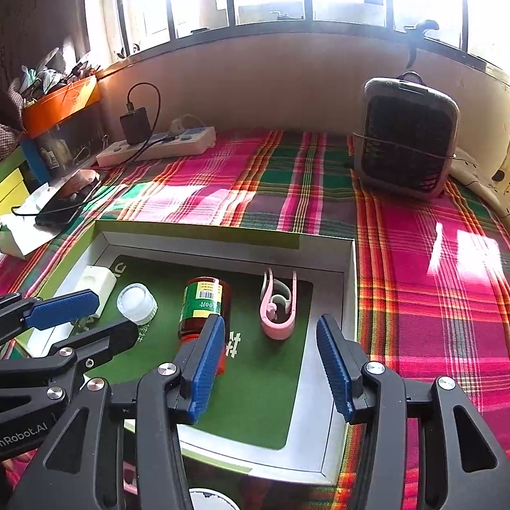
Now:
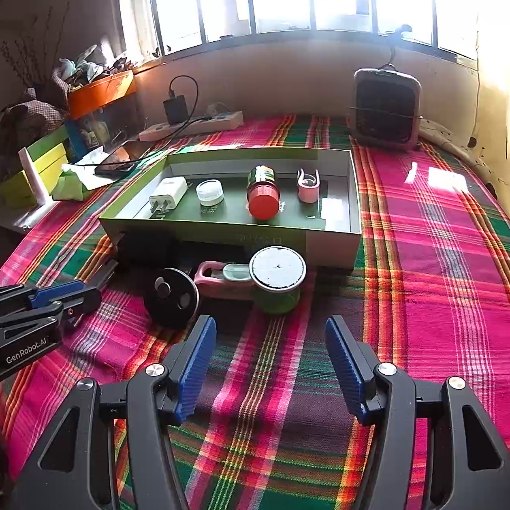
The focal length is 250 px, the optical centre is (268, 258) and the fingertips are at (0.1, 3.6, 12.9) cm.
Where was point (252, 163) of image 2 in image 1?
[199, 244]
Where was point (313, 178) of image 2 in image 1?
[287, 295]
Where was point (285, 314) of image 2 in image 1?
out of view
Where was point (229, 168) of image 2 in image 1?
[171, 247]
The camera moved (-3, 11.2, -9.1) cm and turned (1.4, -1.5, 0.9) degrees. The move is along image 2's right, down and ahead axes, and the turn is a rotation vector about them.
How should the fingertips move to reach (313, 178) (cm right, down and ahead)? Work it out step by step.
Match in image 1: (287, 295)
Lens distortion: small
Without the rotation = (287, 295) rotated by (-1.4, 1.5, -0.9) degrees = (294, 301)
Shift in y = 301 - 178 = 123 px
Pixels from centre = 301 - 258 = 43 px
Depth = (focal length * move down - pixels from centre * move ahead) / shift = (250 * 11.2 - 43 * (-9.1)) / 123 = (2800 - (-391.3)) / 123 = 3191.3 / 123 = 25.9 cm
Right of the camera ≈ 4.9 cm
Down from the camera ≈ -8.7 cm
Offset = (right, down, depth) - fingertips = (4.9, -8.7, 25.9) - (0.1, 3.6, 12.9) = (4.8, -12.3, 13.0) cm
Is that point where the fingertips would close? no
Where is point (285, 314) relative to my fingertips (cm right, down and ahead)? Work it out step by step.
Match in image 1: out of view, so can't triangulate
Estimated depth ≈ 16.2 cm
Right of the camera = (x - centre x) * depth / focal length = (285 - 268) * 16.2 / 250 = 1.1 cm
Down from the camera = (y - centre y) * depth / focal length = (314 - 258) * 16.2 / 250 = 3.6 cm
Offset = (right, down, depth) - fingertips = (1.1, 3.6, 16.2) - (0.1, 3.6, 12.9) = (1.0, 0.0, 3.3) cm
Is that point where the fingertips would close? no
